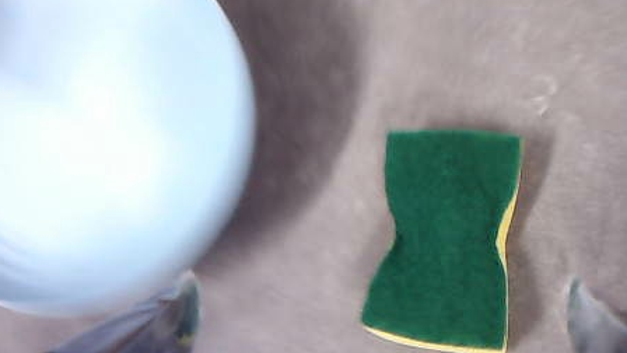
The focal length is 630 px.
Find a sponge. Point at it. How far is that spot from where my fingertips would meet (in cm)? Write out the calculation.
Where the fingertips would meet: pixel (384, 295), depth ≈ 13.4 cm
Sponge: pixel (437, 297), depth ≈ 28.3 cm
Ahead = object depth - fingertip depth = 28.3 - 13.4 = 14.9 cm
Right of the fingertips ≈ 2.4 cm
Down from the fingertips ≈ 3.0 cm
Distance = √(ahead² + right² + down²) = √(14.9² + 2.4² + 3.0²) = 15.4 cm
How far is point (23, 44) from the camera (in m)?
0.381
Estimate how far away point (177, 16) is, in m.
0.398
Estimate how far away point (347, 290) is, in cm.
33.3
